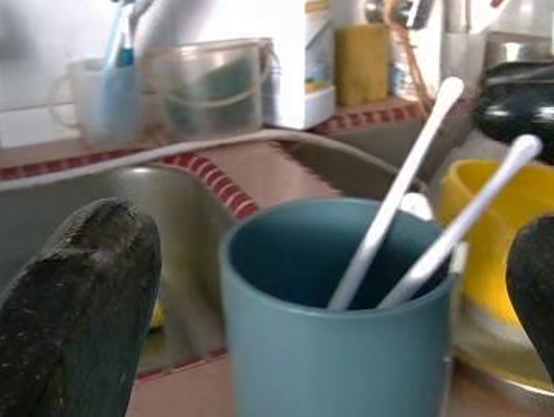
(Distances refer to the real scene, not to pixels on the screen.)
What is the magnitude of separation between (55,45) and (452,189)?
1.552ft

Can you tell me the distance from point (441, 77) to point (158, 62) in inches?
14.21

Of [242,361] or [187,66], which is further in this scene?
[187,66]

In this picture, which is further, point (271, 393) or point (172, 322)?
point (172, 322)

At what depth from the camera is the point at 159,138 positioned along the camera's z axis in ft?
2.015

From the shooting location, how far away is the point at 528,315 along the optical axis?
97mm

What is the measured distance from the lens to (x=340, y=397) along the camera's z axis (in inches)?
7.82

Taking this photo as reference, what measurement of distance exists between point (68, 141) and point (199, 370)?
407 millimetres

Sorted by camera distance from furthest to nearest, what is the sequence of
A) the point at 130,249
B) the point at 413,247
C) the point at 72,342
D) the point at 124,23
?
1. the point at 124,23
2. the point at 413,247
3. the point at 130,249
4. the point at 72,342

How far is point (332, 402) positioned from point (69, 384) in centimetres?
14.5

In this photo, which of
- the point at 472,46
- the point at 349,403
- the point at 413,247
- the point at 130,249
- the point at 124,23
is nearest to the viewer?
the point at 130,249

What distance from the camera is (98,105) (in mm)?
590

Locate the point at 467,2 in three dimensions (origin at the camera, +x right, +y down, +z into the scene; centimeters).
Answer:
(24.9, -27.0, 78.9)

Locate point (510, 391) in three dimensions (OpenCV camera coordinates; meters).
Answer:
(0.101, 0.079, 0.264)

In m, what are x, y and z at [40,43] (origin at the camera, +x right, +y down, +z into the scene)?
(-0.235, -0.164, 0.608)

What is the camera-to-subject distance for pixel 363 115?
713mm

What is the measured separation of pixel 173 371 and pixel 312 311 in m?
0.139

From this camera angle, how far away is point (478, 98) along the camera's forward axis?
8.49 inches

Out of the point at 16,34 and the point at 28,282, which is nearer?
the point at 28,282

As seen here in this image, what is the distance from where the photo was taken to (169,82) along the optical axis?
572 mm

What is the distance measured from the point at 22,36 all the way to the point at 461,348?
519 millimetres

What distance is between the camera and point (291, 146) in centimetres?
64.0

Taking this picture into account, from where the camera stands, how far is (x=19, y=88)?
61.5 cm
